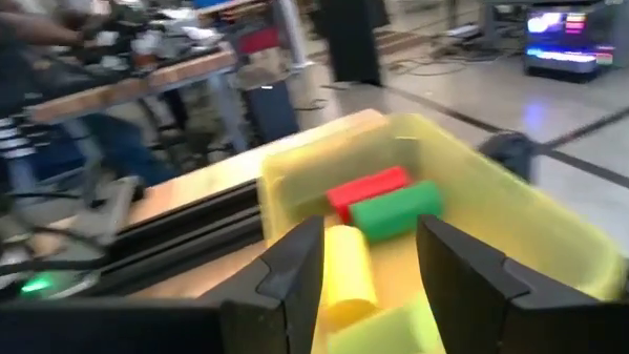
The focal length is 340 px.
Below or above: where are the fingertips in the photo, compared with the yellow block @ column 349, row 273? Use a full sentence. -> In the photo, the fingertips are above the yellow block @ column 349, row 273.
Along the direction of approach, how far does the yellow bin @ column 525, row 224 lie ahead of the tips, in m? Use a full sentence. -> Along the tool axis, the yellow bin @ column 525, row 224 sits beyond the tool tip by 0.050 m.
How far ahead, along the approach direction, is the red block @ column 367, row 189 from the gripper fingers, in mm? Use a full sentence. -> The axial distance from the jaws to the red block @ column 367, row 189 is 144 mm.
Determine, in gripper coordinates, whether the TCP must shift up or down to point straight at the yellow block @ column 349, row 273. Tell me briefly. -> Move down.
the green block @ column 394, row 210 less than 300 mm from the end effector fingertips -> yes
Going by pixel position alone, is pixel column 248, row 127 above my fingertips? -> Yes.
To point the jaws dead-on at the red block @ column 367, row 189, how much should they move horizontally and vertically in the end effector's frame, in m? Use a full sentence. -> The gripper should go 0.014 m to the right and 0.047 m down.
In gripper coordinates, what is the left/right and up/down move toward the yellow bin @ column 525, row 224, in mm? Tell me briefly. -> It's 83 mm to the right and 25 mm down.
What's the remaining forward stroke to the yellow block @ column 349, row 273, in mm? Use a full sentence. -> Along the tool axis, the yellow block @ column 349, row 273 sits beyond the tool tip by 62 mm.
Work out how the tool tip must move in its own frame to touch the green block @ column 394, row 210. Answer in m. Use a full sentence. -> Shift 0.031 m to the right, 0.050 m down and 0.115 m forward.
